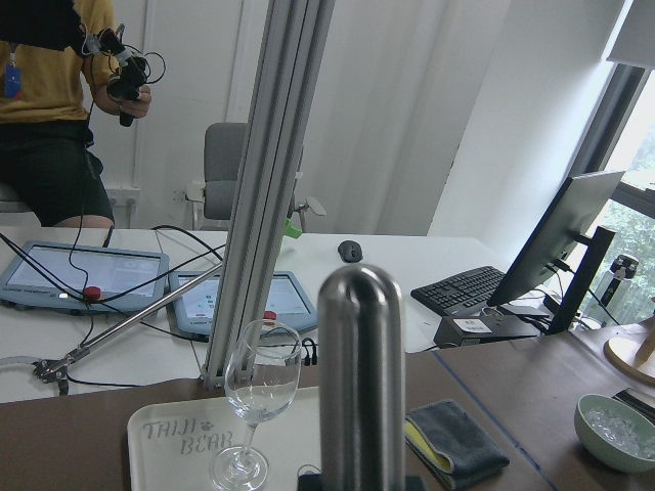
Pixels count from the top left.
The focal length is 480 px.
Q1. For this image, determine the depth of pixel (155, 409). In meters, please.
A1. 0.60 meters.

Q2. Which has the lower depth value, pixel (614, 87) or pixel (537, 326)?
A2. Pixel (537, 326).

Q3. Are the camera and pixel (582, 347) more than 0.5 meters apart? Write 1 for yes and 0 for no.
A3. 1

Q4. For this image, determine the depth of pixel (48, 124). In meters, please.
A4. 1.41 meters.

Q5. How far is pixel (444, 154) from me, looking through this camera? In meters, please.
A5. 2.43 meters.

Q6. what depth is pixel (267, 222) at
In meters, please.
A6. 0.58 meters.

